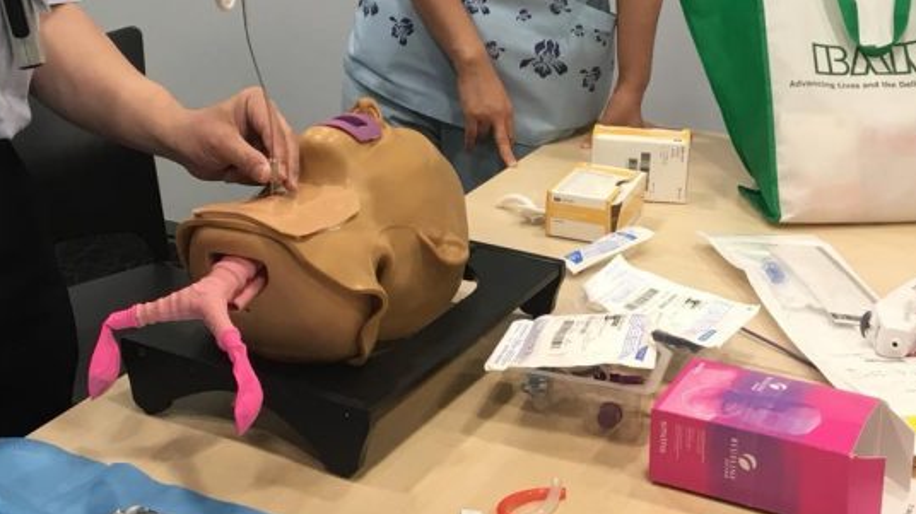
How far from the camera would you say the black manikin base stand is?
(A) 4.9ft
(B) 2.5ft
A
